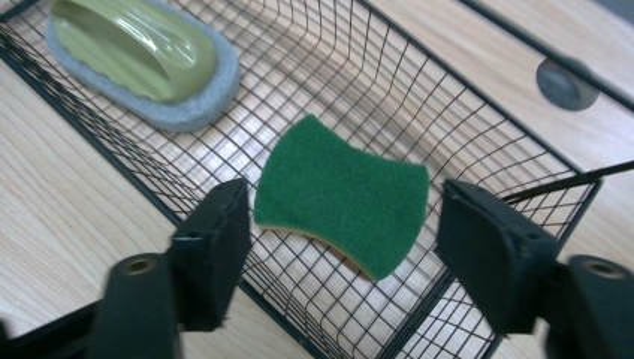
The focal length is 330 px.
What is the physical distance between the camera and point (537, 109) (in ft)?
0.81

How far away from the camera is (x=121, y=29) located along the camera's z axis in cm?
19.5

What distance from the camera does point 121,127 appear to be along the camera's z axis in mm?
227

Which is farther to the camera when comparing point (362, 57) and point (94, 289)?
point (362, 57)

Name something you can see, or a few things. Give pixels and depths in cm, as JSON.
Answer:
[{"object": "sponge", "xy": [341, 193], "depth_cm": 19.7}, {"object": "brush", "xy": [141, 60], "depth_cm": 20.4}]

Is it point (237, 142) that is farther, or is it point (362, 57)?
point (362, 57)

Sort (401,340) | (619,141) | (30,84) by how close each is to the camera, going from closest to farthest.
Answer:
(30,84)
(401,340)
(619,141)

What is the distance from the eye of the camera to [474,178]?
229 mm

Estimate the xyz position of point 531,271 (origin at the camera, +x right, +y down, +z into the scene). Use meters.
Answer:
(0.044, 0.019, 0.066)

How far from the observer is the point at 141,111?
212mm

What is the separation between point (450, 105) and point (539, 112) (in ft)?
0.23

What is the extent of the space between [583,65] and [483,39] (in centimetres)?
8.2

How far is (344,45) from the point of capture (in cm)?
25.3

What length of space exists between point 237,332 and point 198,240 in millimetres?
157

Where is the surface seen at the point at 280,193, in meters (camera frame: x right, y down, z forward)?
(-0.022, 0.009, 0.197)

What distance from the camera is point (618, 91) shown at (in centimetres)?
11.2

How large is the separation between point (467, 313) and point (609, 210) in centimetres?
13.3

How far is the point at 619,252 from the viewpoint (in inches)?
8.71
